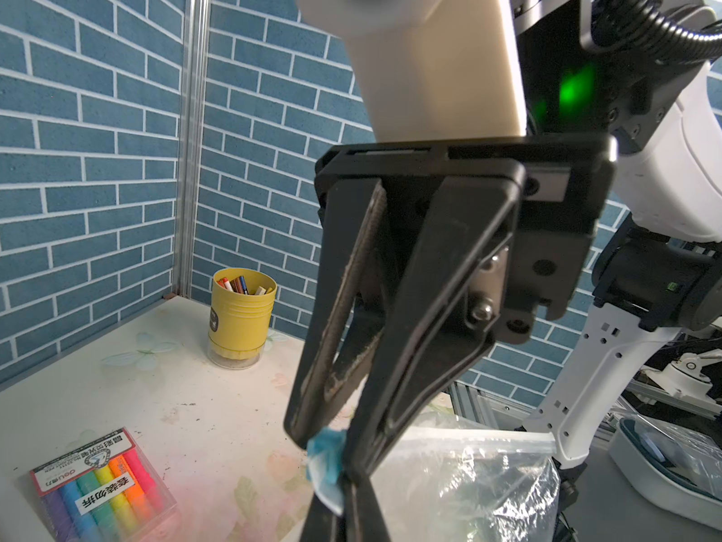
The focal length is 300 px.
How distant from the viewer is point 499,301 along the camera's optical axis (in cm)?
10.7

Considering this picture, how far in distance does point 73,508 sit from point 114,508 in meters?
0.038

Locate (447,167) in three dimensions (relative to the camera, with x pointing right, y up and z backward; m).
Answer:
(0.026, 0.029, -0.096)

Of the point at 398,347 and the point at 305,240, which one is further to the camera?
the point at 305,240

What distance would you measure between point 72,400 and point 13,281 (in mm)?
176

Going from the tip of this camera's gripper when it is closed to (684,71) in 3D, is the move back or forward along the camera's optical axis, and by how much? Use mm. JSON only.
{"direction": "forward", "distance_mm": 65}

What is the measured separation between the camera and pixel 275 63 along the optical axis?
59.4cm

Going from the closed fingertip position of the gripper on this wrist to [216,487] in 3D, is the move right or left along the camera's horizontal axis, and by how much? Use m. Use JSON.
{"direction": "left", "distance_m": 0.179}

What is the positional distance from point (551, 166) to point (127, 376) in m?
0.604

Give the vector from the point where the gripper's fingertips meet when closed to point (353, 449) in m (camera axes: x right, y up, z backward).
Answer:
(0.004, 0.012, 0.014)

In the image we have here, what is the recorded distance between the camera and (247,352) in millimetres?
545

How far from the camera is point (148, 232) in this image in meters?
0.613

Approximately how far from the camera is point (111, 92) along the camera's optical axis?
464mm

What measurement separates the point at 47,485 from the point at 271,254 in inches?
19.96

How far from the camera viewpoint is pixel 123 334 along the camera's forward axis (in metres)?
0.541

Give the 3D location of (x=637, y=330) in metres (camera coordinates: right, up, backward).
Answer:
(0.297, -0.061, -0.343)

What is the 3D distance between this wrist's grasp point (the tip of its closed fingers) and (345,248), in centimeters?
6.3

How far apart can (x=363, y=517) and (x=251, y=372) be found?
21.85 inches

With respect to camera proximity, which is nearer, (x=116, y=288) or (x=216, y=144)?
(x=116, y=288)

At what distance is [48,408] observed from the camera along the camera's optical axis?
37.8 centimetres

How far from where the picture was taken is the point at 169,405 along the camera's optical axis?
1.448ft

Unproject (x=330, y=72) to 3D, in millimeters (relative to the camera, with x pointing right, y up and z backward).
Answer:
(-59, 346, -586)

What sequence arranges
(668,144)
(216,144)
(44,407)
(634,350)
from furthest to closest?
(216,144), (44,407), (634,350), (668,144)

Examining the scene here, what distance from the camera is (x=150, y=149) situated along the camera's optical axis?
56.6cm

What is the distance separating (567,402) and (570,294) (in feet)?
1.213

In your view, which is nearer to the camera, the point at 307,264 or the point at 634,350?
the point at 634,350

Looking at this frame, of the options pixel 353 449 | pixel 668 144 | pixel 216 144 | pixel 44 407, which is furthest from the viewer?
pixel 216 144
